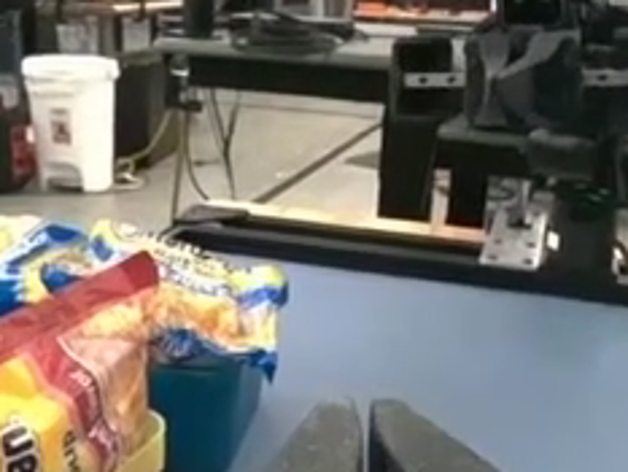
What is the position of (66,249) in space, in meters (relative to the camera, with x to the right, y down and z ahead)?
(-0.143, 0.008, 0.498)

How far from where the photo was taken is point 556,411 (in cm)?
54.8

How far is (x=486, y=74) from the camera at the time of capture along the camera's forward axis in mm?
542

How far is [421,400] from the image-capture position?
552 mm

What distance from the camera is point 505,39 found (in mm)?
577

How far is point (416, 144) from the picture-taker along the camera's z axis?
1200mm

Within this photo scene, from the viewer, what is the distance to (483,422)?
1.734 ft

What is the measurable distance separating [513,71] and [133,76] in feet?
13.55

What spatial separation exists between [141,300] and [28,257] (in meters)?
0.16

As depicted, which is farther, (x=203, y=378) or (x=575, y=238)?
(x=575, y=238)

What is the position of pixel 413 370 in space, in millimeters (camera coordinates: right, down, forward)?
(67, 93, 595)

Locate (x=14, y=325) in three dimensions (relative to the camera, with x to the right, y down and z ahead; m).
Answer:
(-0.107, 0.032, 0.306)

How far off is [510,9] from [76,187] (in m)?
3.85

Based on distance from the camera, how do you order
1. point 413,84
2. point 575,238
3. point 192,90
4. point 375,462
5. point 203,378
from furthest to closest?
point 192,90
point 575,238
point 413,84
point 203,378
point 375,462

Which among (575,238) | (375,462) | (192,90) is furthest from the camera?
(192,90)

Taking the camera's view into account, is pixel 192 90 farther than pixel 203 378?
Yes

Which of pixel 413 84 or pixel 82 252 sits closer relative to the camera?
pixel 82 252

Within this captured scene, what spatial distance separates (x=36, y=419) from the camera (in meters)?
0.29

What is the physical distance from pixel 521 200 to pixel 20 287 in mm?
533

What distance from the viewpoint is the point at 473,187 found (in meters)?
1.17

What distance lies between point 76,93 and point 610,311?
12.103 ft

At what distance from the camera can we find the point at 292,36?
127.4 centimetres

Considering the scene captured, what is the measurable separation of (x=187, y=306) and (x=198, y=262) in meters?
0.06
